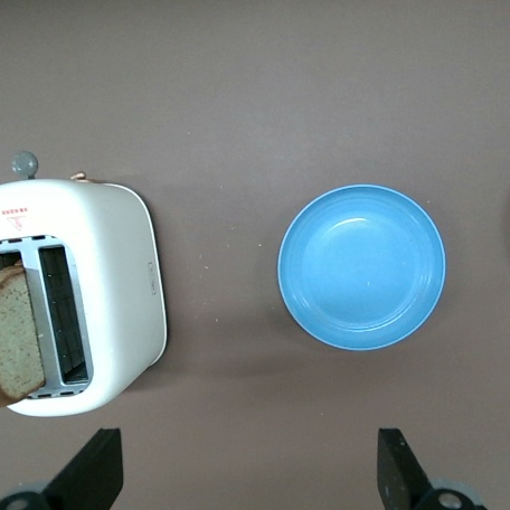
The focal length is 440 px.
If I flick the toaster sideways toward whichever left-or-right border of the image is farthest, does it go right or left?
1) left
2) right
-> 2)
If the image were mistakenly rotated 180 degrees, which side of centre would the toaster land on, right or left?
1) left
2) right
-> 2)
